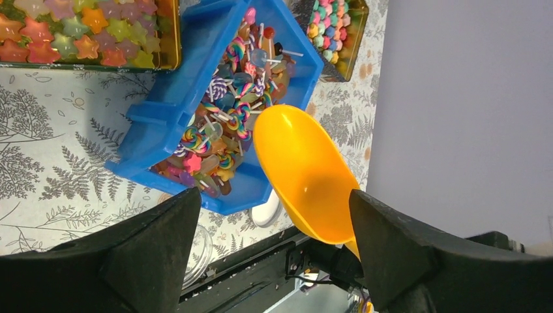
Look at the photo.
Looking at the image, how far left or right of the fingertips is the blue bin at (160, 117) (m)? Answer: 0.104 m to the left, more or less.
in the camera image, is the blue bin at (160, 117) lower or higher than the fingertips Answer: The blue bin at (160, 117) is higher in the camera image.
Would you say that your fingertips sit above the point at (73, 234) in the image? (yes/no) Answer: Yes.
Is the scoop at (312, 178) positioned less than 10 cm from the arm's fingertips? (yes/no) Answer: yes
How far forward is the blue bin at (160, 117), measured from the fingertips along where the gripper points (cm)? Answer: It's 10.9 cm.
